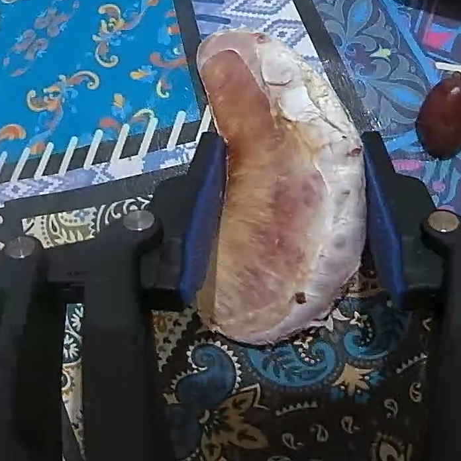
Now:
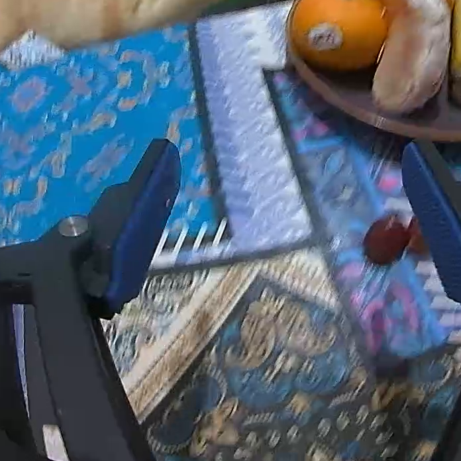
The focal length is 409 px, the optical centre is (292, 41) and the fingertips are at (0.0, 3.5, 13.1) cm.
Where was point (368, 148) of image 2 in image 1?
out of view
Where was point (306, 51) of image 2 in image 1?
out of view
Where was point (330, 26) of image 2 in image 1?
out of view
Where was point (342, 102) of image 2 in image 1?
out of view
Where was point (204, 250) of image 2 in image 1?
[186, 145]
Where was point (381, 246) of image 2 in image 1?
[442, 125]
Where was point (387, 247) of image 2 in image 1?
[451, 128]
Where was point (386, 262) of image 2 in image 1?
[449, 153]
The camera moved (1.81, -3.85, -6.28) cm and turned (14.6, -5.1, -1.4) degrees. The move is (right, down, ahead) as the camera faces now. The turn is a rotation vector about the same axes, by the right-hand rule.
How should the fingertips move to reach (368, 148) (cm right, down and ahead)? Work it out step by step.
Match in image 1: out of view, so can't triangulate
Estimated depth ≈ 22.9 cm
Right of the camera ≈ 4.4 cm
Down from the camera ≈ 6.2 cm
From the fingertips = (right, down, depth) - fingertips = (4.4, 6.2, 22.9) - (0.0, 3.5, 13.1) = (4.4, 2.7, 9.8) cm
Between the fingers? no
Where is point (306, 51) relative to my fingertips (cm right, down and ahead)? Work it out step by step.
Match in image 1: out of view, so can't triangulate
Estimated depth ≈ 24.8 cm
Right of the camera = (x - centre x) × depth / focal length = (306 - 292) × 24.8 / 409 = 0.8 cm
Down from the camera = (y - centre y) × depth / focal length = (51 - 41) × 24.8 / 409 = 0.6 cm
From the fingertips = (right, down, depth) - fingertips = (0.8, 0.6, 24.8) - (0.0, 3.5, 13.1) = (0.8, -2.9, 11.7) cm
Between the fingers? no
